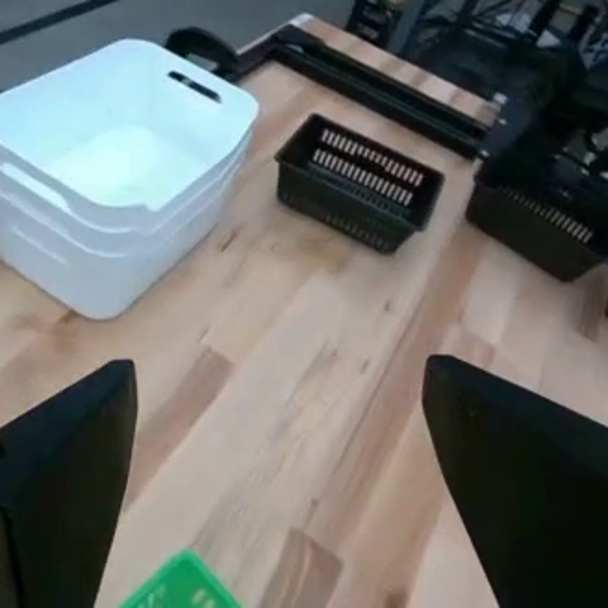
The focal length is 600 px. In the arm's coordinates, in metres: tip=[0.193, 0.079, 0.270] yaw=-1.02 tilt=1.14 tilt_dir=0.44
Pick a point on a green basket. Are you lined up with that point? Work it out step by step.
Green basket: pixel (191, 577)
Where the gripper would land if it went straight down: below the image
Gap right in the image: about 0.036 m
Gap up in the image: about 0.057 m
Image right, in the arm's axes = (cos(yaw), sin(yaw)) = (cos(-1.02), sin(-1.02)) = (0.523, -0.852)
Image up, in the arm's axes = (-sin(yaw), cos(yaw)) = (0.852, 0.523)
Move = gap right * image right + gap up * image up = 0.036 * (0.523, -0.852) + 0.057 * (0.852, 0.523) = (0.067, -0.001) m
Goal = tip + move = (0.193, 0.079) + (0.067, -0.001) = (0.260, 0.078) m
Distance to move = sqrt(0.067^2 + (-0.001)^2) = 0.067 m
Lined up (within 0.02 m)? 0.067 >= 0.02, so no
